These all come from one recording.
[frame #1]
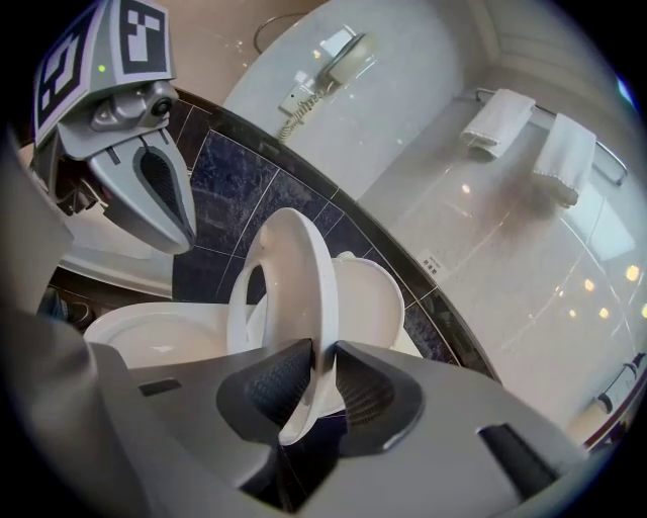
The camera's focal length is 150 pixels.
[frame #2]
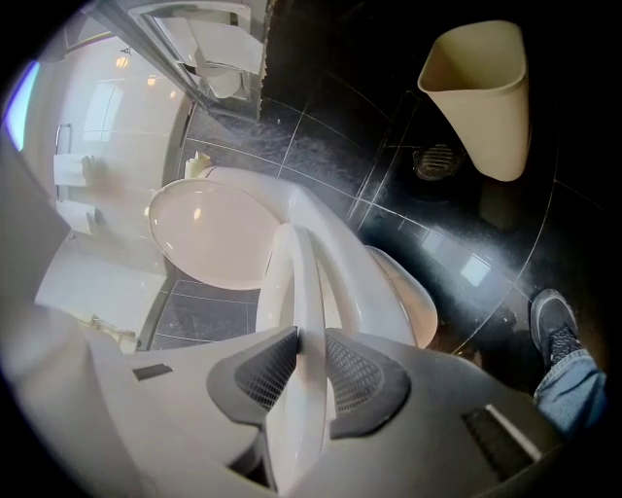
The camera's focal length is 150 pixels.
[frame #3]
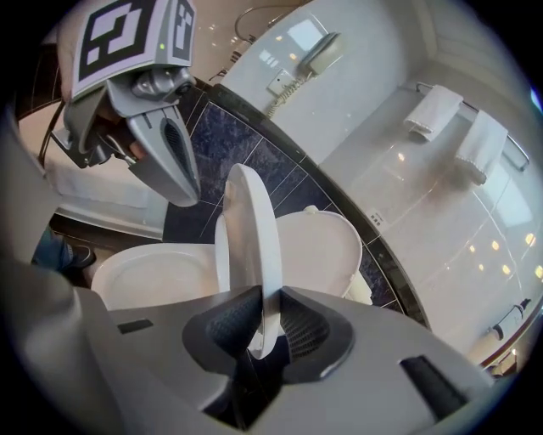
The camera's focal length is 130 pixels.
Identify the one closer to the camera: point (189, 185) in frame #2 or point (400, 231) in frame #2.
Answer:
Point (189, 185) in frame #2
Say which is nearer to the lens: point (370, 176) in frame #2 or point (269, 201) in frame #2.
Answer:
Point (269, 201) in frame #2
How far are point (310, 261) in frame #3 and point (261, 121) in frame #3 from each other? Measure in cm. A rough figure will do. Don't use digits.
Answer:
Fifty-one centimetres
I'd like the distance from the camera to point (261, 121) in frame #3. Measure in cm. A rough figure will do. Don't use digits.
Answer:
Forty centimetres
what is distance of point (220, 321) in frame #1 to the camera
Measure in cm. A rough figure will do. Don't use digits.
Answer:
Forty-one centimetres
